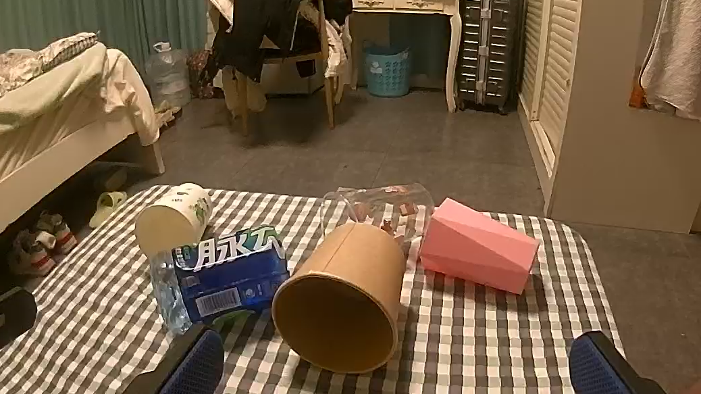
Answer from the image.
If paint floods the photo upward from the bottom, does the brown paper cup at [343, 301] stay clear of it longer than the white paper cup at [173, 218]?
no

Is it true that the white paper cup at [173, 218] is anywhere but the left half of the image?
no

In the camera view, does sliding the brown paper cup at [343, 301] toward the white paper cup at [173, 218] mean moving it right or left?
left

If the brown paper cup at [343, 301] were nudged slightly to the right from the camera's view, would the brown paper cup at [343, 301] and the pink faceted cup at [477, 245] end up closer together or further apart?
closer together

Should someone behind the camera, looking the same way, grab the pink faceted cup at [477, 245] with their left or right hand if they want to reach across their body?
left

